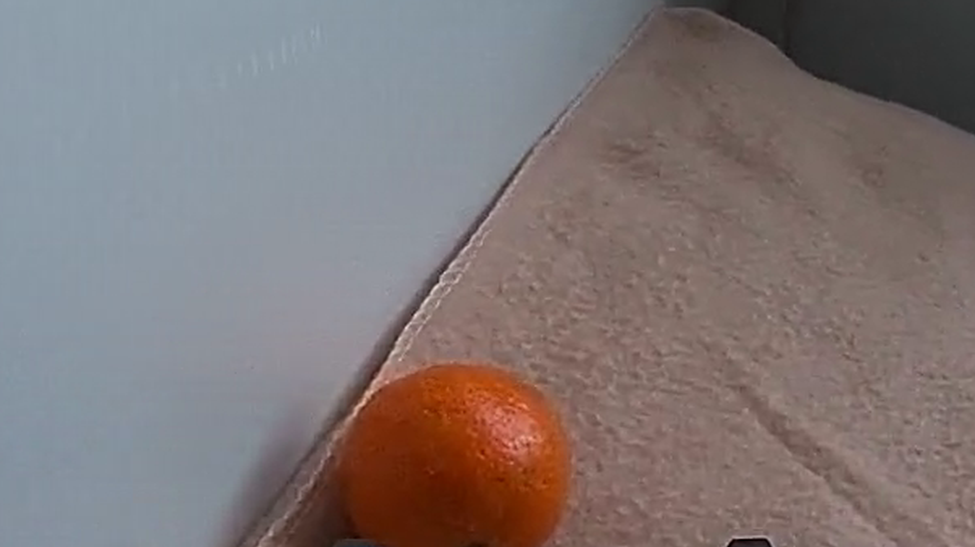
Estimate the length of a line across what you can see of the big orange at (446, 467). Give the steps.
Actual size: about 3.6 cm
Endpoints: (362, 407), (546, 539)
Size in the image = sqrt((546 - 362)^2 + (539 - 407)^2) = 226 px
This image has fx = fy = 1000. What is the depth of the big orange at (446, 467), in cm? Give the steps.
Distance = focal length * actual size / size in the image = 1000 * 3.6 / 226 = 15.9 cm
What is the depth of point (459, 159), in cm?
19.6
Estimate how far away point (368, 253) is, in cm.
16.9
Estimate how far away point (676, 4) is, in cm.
33.0
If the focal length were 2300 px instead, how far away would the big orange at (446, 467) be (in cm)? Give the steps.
Distance = focal length * actual size / size in the image = 2300 * 3.6 / 226 = 36.6 cm
